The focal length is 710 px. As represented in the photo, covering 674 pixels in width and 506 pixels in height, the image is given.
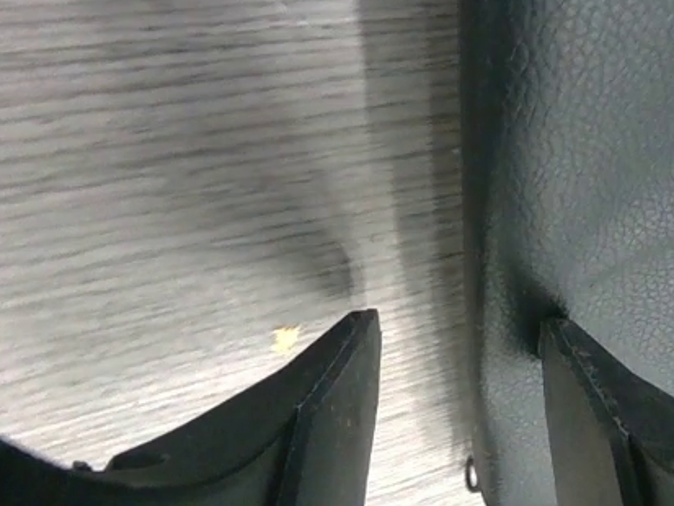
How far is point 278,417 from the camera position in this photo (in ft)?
0.297

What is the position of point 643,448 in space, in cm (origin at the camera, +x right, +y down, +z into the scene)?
(3.2, 2.1, 7.0)

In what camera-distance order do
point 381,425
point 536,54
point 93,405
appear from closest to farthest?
point 536,54 → point 93,405 → point 381,425

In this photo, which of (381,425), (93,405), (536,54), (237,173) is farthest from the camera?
(381,425)

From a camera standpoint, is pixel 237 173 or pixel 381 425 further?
pixel 381 425

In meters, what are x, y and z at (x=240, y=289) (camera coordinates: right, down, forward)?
(-0.018, 0.007, 0.144)

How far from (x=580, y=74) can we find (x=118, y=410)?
0.113 metres

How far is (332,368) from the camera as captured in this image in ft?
0.358

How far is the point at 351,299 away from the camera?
15.6 centimetres

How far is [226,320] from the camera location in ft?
0.488

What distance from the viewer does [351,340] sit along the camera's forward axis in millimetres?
123

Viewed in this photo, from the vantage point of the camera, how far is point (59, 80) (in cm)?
10.9

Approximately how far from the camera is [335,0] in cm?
11.2

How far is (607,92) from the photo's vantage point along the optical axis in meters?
0.110

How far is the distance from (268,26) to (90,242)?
4.8 centimetres

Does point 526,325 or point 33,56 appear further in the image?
point 526,325

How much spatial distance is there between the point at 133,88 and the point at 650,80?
0.082m

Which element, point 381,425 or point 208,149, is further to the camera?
point 381,425

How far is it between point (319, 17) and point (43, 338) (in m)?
0.076

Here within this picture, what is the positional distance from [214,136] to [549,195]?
0.059 meters

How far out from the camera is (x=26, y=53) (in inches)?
4.16

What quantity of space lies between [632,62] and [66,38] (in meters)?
0.084

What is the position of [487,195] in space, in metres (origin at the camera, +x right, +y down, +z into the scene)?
(0.027, -0.011, 0.126)
